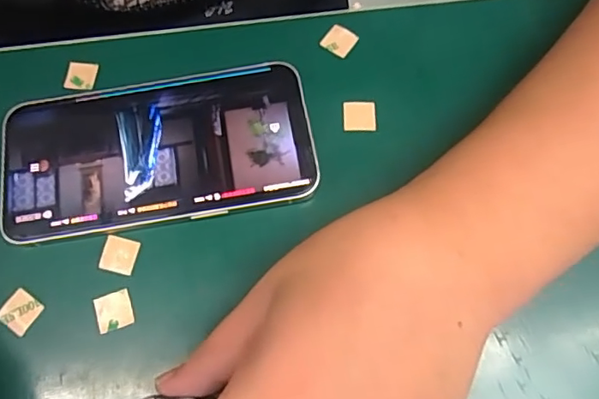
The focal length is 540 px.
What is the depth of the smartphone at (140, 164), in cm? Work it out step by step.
Edge pixels: (2, 180), (310, 129)
Physical size across the view ≈ 14.9 cm
Size in the image = √((310 − 2)² + (180 − 129)²) = 312 px
Depth = focal length × physical size ÷ size in the image = 540 × 14.9 ÷ 312 = 25.8 cm
